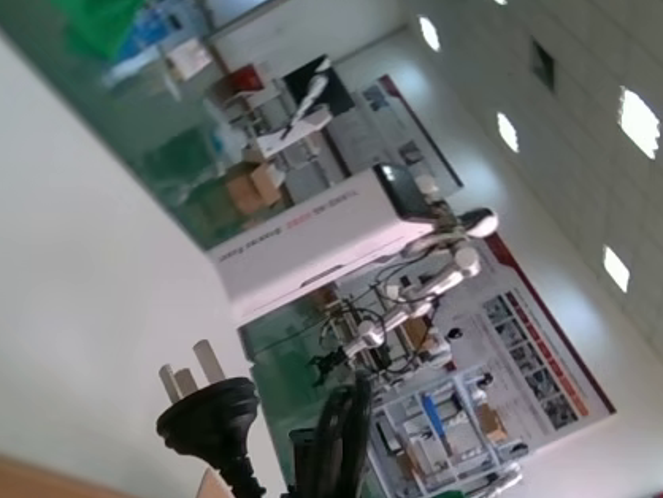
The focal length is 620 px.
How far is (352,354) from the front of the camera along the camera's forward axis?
2972mm

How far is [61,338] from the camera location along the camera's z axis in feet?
1.451

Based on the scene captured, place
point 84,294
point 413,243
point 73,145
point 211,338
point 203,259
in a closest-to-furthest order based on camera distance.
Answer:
point 84,294 → point 73,145 → point 211,338 → point 203,259 → point 413,243

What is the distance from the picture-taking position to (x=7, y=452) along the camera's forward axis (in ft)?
1.077

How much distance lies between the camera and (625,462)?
21.019 feet

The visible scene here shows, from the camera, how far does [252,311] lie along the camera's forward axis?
101.98 inches

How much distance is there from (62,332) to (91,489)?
0.188 metres

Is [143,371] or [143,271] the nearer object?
[143,371]

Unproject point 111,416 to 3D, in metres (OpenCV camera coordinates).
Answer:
(-0.166, 0.126, 0.455)

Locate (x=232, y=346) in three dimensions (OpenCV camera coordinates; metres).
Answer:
(-0.141, 0.138, 0.871)

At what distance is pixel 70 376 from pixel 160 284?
28.1 centimetres

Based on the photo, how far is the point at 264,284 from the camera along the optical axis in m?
2.492

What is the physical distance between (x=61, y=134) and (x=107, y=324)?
0.228 m

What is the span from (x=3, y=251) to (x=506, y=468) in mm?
6765

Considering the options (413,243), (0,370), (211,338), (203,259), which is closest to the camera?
(0,370)

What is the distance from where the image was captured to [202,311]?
815 millimetres

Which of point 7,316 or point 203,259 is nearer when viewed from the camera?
point 7,316

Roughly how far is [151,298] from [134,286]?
33mm

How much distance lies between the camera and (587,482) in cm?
635.5

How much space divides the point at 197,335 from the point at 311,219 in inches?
73.60

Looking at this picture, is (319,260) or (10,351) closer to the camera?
(10,351)

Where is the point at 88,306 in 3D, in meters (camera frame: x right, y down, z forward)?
(-0.203, 0.048, 0.508)

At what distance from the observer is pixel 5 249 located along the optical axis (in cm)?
42.9
